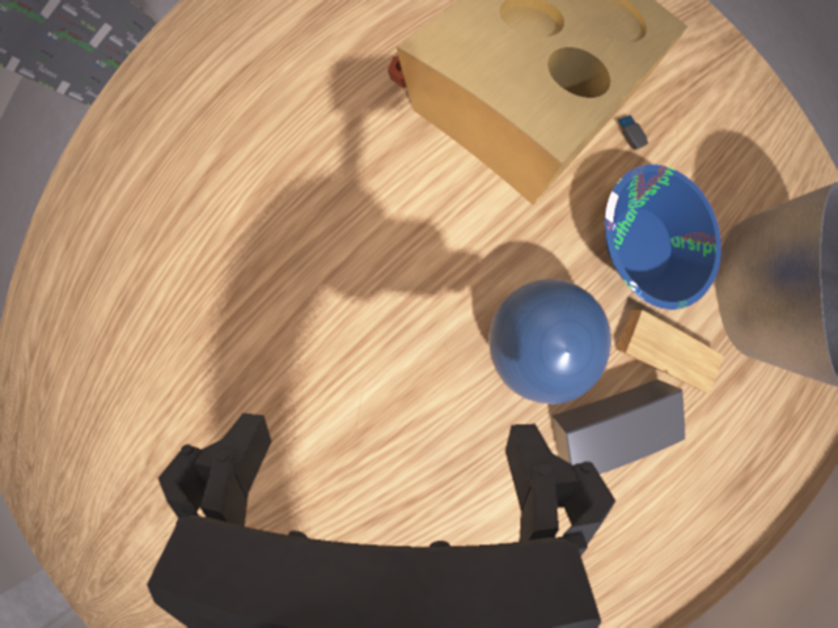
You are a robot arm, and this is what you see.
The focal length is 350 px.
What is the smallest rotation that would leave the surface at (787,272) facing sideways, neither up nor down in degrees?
3
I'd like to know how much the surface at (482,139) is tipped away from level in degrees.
90
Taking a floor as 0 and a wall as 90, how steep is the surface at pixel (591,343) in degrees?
22
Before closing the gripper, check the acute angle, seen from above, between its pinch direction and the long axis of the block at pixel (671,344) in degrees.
21
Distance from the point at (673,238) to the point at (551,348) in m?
0.151
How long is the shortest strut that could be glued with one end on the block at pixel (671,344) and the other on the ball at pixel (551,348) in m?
0.028
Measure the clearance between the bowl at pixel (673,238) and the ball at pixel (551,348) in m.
0.021
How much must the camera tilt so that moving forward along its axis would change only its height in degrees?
7
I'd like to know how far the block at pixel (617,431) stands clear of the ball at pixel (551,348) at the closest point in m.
0.023
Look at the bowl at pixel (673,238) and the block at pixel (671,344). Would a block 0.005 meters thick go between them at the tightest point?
yes
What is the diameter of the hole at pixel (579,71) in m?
0.038
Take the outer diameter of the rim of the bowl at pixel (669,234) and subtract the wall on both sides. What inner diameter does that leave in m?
0.085
